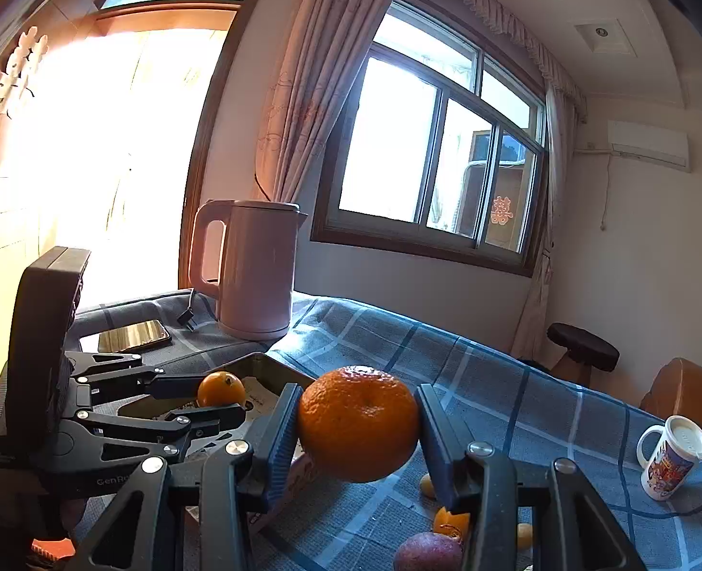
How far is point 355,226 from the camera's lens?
139.1 cm

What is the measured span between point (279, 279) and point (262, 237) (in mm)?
78

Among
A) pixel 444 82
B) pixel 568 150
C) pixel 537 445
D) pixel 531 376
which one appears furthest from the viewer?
pixel 568 150

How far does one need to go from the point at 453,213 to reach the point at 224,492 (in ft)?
6.127

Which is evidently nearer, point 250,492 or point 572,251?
point 250,492

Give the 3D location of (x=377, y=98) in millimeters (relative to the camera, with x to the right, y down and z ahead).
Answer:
(126, -954, 1280)

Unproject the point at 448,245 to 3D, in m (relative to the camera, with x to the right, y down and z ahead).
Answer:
(0.584, -0.250, 1.707)

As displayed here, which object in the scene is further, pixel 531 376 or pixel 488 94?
pixel 488 94

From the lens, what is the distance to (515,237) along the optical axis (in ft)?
6.836

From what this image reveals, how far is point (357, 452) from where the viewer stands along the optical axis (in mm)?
83

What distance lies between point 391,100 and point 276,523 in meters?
1.651

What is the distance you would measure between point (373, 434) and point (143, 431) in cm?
12.2

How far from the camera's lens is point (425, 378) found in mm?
414

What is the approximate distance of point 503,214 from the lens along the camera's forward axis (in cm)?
196.5

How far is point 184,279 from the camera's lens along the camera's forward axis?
3.561 feet

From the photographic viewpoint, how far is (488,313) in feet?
6.504

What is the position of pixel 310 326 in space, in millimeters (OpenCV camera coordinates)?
(-75, 74, 538)

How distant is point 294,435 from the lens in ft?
0.310

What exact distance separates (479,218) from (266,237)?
5.603 feet

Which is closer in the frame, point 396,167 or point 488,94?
point 396,167

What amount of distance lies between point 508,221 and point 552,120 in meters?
0.951

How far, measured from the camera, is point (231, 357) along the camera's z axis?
1.308ft

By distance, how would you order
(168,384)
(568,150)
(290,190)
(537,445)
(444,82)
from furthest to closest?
(568,150)
(444,82)
(290,190)
(537,445)
(168,384)
